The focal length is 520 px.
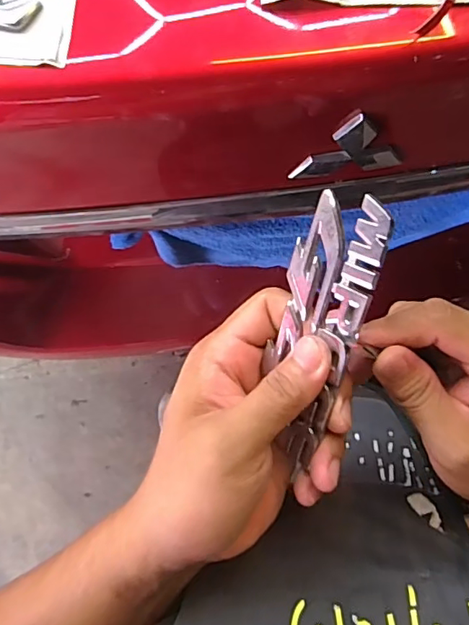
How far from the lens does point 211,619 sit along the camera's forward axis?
0.30 m

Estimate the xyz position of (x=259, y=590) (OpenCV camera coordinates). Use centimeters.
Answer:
(1.6, 14.4, 30.1)

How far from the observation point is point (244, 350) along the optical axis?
0.859 ft

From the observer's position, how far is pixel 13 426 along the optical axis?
1456mm

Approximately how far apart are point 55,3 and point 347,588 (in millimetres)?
369

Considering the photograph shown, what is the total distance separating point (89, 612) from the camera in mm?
279

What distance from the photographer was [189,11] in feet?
0.99

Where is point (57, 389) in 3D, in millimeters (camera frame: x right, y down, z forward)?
(-463, 188, 1469)

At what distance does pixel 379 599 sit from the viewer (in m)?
0.28

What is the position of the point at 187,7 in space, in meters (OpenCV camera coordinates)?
(-0.028, -0.190, 0.301)

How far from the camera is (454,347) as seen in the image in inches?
9.63

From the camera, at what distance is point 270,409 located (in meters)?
0.23

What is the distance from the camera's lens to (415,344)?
248 millimetres
